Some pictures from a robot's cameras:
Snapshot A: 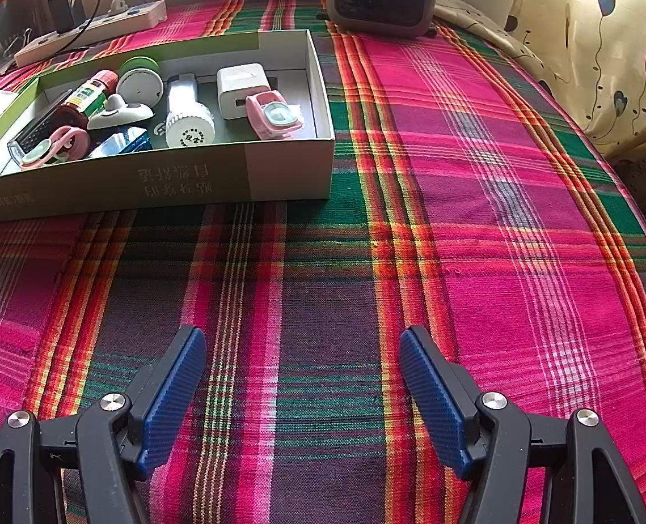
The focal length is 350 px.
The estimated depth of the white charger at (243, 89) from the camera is 185 millimetres.
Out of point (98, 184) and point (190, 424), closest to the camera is point (190, 424).
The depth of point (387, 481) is 97 millimetres.
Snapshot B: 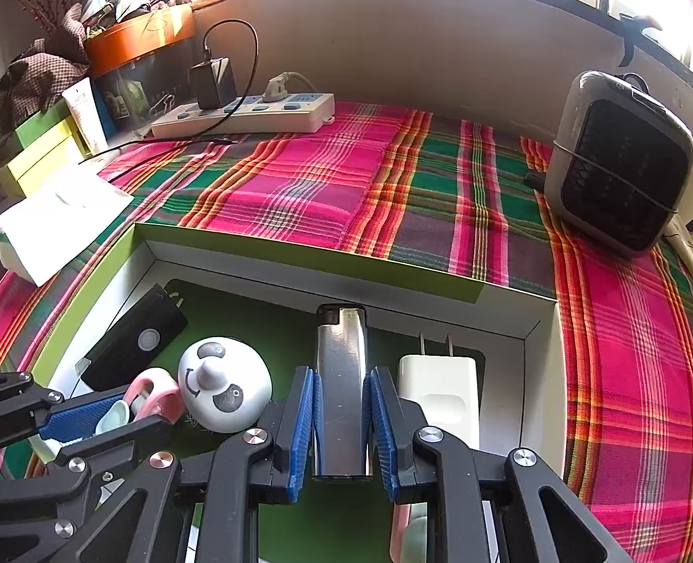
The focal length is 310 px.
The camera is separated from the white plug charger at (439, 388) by 109 millimetres.
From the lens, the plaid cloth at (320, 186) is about 234 millimetres away.
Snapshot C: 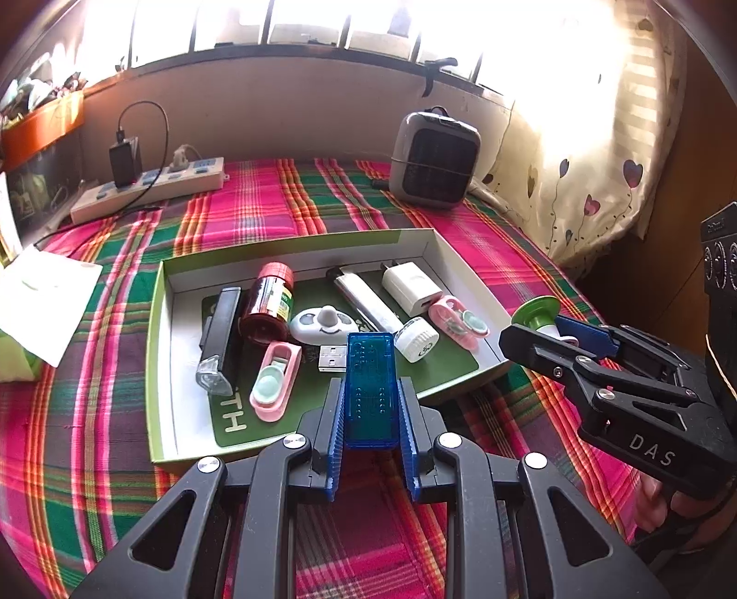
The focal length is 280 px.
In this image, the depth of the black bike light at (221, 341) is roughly 145 millimetres.
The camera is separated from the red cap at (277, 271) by 187 millimetres.
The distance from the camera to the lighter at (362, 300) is 210 millimetres.
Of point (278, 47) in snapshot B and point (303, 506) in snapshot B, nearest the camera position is point (303, 506) in snapshot B.
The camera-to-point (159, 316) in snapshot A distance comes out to 126 millimetres.
